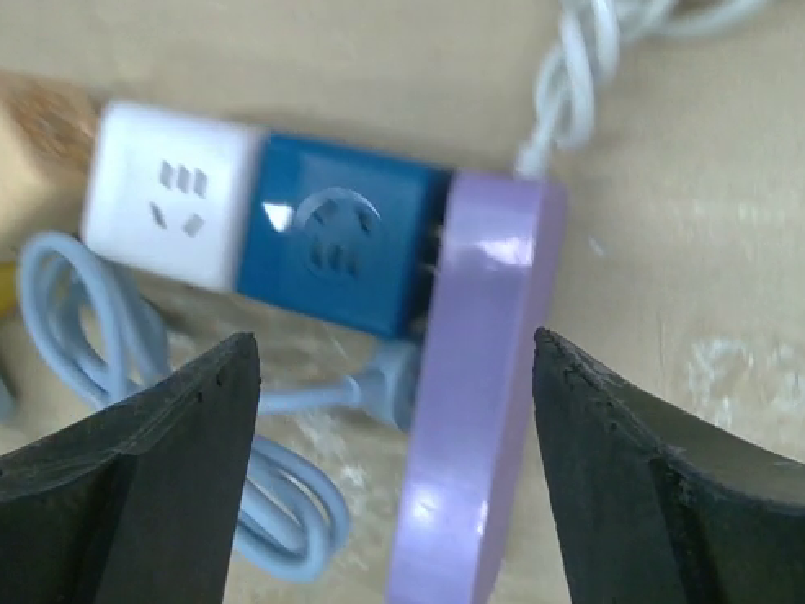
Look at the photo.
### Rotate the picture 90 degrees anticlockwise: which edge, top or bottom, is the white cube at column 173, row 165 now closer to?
bottom

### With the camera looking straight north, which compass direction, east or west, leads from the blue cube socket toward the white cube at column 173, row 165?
west

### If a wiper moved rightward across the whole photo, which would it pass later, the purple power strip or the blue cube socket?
the purple power strip

